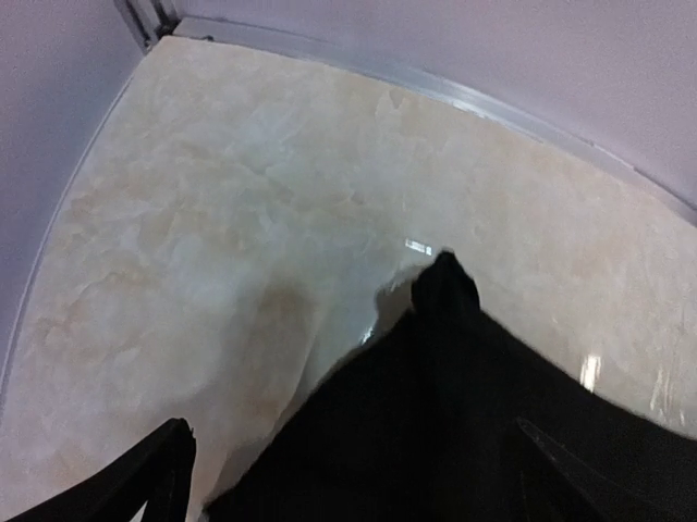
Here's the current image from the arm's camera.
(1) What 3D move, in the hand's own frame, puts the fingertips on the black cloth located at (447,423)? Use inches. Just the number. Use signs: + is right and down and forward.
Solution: [2.0, 2.4, 2.2]
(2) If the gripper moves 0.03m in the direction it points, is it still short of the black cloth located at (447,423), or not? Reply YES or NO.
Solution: YES
